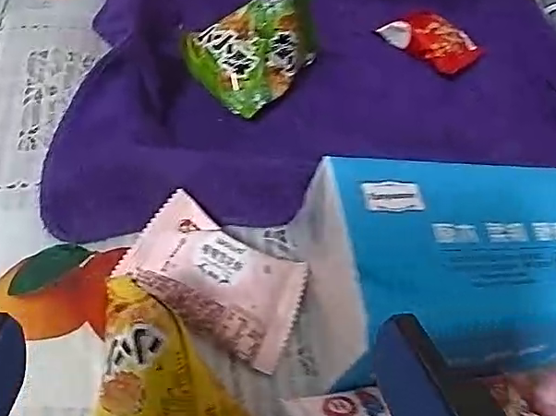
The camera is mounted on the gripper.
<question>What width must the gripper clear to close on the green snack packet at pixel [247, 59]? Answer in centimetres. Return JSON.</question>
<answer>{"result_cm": 7.0}</answer>
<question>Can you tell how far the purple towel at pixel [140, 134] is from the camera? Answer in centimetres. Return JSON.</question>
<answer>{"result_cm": 25.7}</answer>
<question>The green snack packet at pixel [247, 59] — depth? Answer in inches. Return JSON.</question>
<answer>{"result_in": 11.9}</answer>
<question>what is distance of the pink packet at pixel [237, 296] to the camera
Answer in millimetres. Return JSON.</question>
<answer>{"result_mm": 237}</answer>
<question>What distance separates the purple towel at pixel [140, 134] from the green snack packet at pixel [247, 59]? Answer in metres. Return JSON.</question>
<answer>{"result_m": 0.082}</answer>
